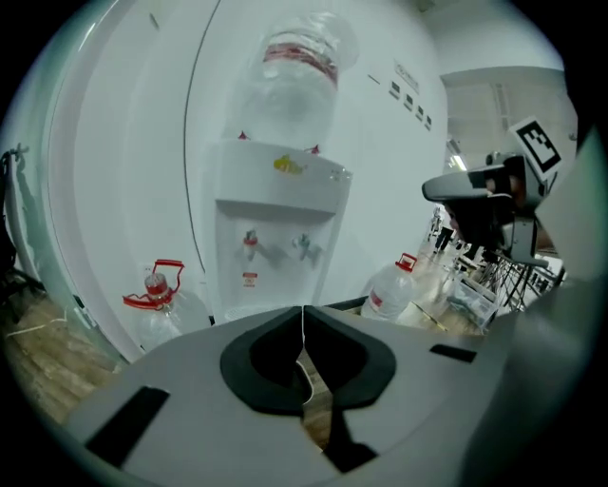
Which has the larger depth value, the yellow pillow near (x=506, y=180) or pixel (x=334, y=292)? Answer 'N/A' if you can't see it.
N/A
Locate the dispenser and estimate the distance from the camera (cm). Answer 'N/A' if you can't see it.
(x=275, y=237), 31 cm
